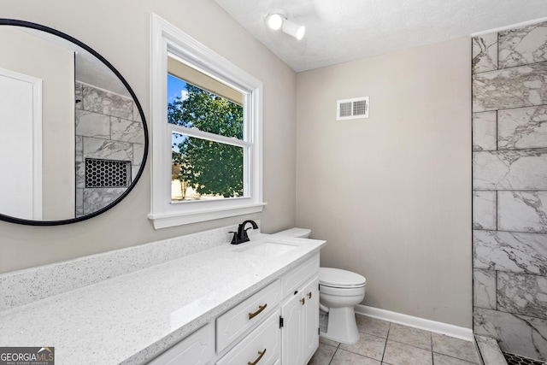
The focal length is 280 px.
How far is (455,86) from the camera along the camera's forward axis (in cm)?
235

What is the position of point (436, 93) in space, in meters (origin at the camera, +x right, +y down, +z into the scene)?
(1.42, -0.77, 2.42)

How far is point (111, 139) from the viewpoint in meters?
1.29

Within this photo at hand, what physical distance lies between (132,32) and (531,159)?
9.18ft

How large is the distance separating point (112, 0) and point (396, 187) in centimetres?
245

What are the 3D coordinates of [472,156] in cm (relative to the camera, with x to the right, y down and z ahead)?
(164, -22, 229)

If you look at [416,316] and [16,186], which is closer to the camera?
[16,186]

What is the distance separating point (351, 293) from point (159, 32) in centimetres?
222

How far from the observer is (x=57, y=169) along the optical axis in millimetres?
1101

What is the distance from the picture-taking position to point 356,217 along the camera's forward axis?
8.98 feet

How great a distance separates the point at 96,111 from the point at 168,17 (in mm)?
740

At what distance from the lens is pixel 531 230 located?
2096 mm

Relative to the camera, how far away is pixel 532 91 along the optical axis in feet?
6.89

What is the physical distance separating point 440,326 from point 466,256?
656 millimetres

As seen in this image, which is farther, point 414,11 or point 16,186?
point 414,11

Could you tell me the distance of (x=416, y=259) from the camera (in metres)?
2.49

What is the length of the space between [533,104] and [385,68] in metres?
1.15

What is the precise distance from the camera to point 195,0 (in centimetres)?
175

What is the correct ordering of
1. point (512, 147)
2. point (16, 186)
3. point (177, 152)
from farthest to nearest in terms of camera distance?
point (512, 147) → point (177, 152) → point (16, 186)

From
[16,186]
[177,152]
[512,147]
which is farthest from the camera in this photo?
[512,147]

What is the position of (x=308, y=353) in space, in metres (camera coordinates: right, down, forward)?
(0.24, 1.14, 1.85)

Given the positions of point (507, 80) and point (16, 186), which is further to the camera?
point (507, 80)

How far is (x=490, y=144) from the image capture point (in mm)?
2223
